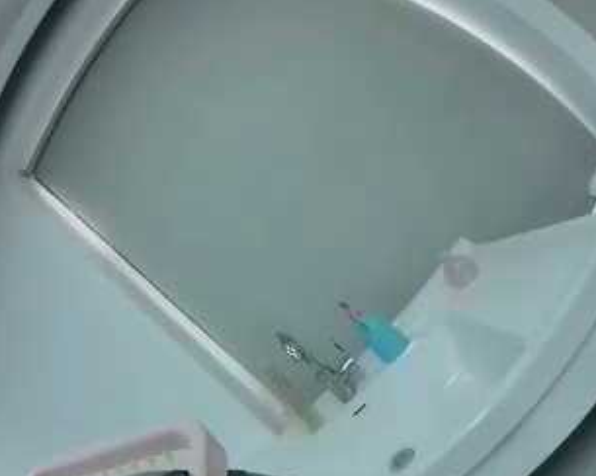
What's the distance from my viewpoint to point column 227, row 315? Answer in metres.
=> 0.987 metres
How far into the scene is point column 2, row 303, counting from the camera? Answer in metres.
=> 0.965 metres
I need to know which is nearer the camera, point column 20, row 153 or point column 446, row 348.
=> point column 446, row 348
Estimate the real-world distance between point column 227, row 315 and point column 2, row 303. Answer in metres.
=> 1.185 metres
Depth to point column 454, row 172, please. Answer in metres.
=> 0.962 metres
From where this photo was taken, how far away is point column 14, row 400? Answer in metres.
=> 0.897 metres
